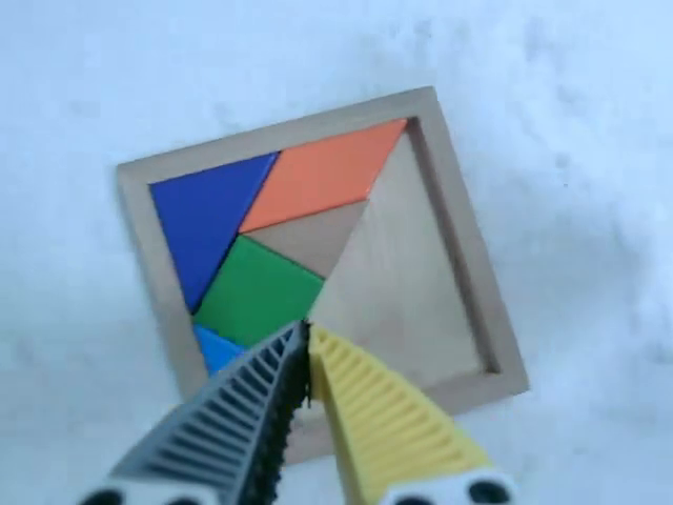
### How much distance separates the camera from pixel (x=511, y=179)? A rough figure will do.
Pixel (x=511, y=179) appears at a camera distance of 19 centimeters.

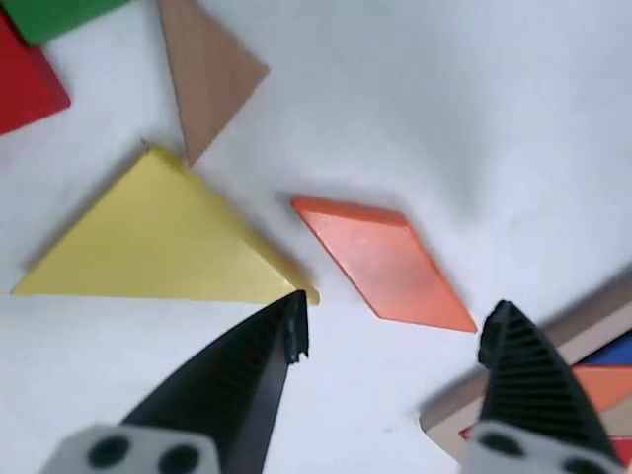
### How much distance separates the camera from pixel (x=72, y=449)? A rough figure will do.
Pixel (x=72, y=449) appears at a camera distance of 7 centimeters.

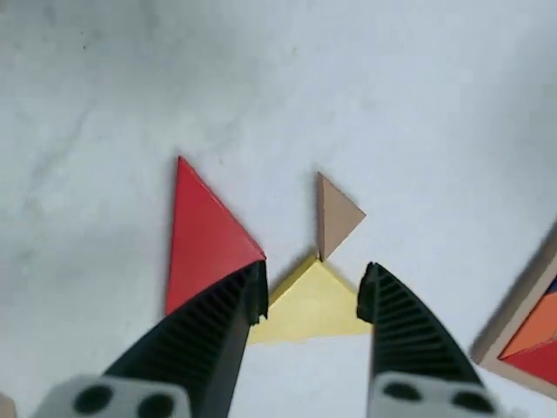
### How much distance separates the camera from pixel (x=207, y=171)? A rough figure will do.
Pixel (x=207, y=171) appears at a camera distance of 19 centimeters.

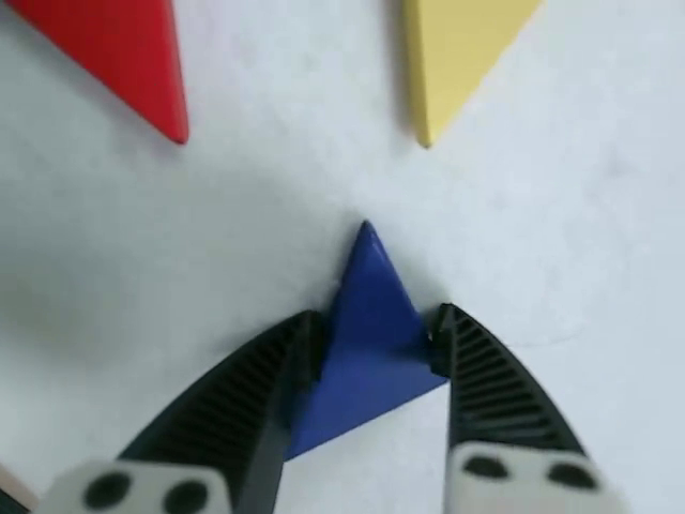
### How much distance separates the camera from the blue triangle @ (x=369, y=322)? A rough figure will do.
The blue triangle @ (x=369, y=322) appears at a camera distance of 12 centimeters.

